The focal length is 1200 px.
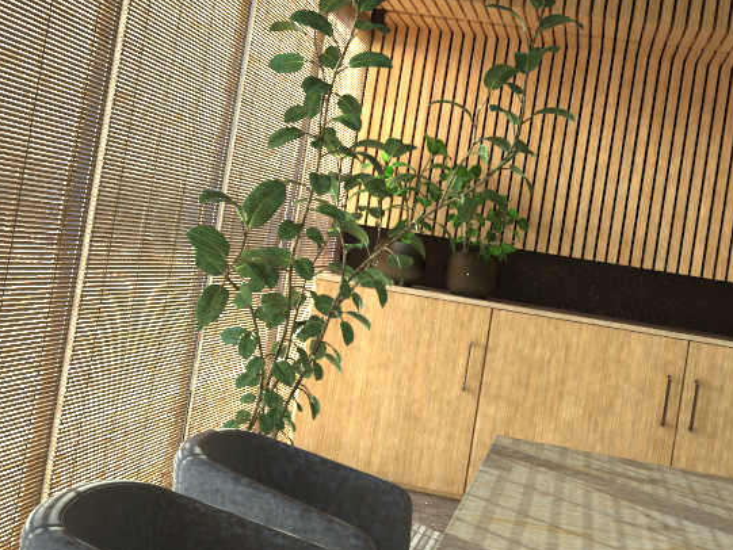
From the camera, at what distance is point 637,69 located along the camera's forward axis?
8.09m

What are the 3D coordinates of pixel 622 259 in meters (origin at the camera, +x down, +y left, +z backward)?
(-0.11, -1.74, -8.11)

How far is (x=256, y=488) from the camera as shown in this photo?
320 centimetres

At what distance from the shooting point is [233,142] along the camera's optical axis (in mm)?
5720

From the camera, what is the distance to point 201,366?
5.80 m

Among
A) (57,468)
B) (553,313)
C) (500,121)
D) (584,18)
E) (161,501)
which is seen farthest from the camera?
(500,121)

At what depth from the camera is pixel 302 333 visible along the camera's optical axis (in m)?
6.53

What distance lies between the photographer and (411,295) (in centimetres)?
777

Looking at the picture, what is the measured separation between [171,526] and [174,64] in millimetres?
2393

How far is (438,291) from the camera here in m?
8.00

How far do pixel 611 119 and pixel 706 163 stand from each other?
0.73 meters

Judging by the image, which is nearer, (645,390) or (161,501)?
(161,501)

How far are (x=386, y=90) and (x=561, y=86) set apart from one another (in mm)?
1250

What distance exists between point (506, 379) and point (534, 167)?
1533 millimetres

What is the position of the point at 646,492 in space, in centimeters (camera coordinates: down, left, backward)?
(67, -87, -375)

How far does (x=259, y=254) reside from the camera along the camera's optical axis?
5290 millimetres

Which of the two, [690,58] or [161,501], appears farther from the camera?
[690,58]

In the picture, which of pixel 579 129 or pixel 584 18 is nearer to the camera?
pixel 584 18

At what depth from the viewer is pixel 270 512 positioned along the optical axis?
10.4 ft

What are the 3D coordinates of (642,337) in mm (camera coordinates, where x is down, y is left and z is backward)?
(392, -1727, -7505)

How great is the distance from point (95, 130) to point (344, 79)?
12.3ft

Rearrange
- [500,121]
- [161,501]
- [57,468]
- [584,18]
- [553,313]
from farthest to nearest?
[500,121]
[553,313]
[584,18]
[57,468]
[161,501]

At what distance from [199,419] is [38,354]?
1.97m
